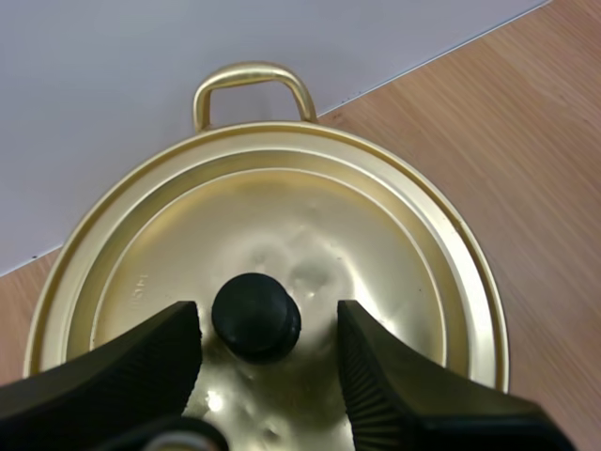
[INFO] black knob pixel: [254, 315]
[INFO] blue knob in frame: NO
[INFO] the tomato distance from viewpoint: Not in view
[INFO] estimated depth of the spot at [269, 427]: 12.3 centimetres
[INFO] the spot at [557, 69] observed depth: 25.9 centimetres
